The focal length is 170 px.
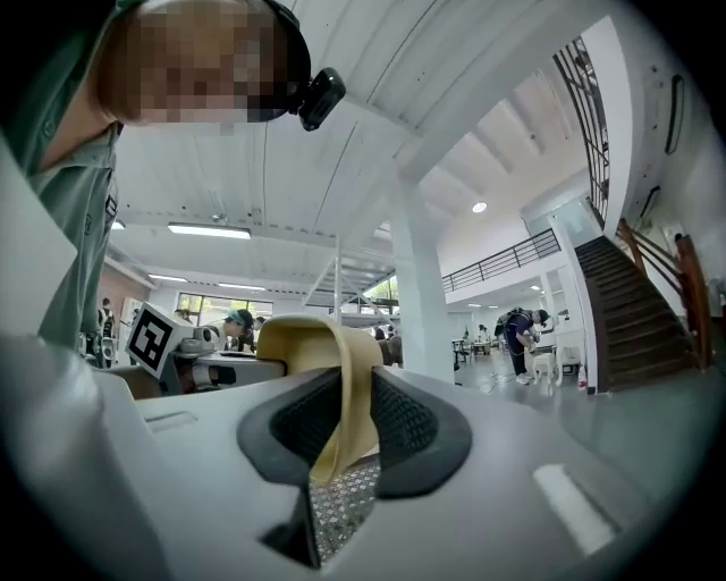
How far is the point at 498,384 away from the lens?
7.094 feet

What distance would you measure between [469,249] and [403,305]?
6.791m

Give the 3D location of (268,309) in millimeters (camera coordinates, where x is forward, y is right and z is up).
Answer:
(5065, -2986, -739)

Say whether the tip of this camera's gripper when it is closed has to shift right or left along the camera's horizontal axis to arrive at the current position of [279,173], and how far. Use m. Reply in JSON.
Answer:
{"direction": "left", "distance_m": 0.875}

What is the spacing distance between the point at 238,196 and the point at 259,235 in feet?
2.172

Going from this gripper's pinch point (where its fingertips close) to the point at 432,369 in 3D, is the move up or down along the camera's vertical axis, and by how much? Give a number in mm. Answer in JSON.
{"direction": "down", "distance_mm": 434}

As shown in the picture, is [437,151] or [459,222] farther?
[459,222]

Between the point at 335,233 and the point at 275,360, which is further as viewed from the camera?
the point at 335,233

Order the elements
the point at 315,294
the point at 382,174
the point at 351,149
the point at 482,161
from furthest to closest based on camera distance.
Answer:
the point at 482,161
the point at 315,294
the point at 382,174
the point at 351,149

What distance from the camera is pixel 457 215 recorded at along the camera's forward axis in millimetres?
6330

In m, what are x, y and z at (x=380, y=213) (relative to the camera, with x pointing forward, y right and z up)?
(1.878, 0.217, 0.831)

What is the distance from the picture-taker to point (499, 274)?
5.085m

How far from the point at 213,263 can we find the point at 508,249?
28.699ft

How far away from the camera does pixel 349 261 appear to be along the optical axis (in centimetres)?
135.9

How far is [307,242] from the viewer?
259.4 centimetres

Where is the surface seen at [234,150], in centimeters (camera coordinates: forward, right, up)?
(117.3, -124.3, 132.6)

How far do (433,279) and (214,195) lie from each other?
267.0 centimetres

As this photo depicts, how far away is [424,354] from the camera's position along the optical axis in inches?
36.14

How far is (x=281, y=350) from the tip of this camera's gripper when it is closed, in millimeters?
119

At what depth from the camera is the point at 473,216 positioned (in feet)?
19.585

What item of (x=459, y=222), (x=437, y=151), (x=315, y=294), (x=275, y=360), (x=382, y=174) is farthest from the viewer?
(x=459, y=222)

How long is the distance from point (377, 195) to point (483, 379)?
3556mm

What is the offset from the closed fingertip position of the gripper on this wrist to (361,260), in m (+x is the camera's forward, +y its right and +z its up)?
(1.246, 0.003, 0.258)

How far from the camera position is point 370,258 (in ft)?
4.315

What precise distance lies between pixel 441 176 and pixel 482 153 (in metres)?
1.498

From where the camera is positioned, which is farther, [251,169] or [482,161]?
[482,161]

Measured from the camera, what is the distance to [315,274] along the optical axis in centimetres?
433.2
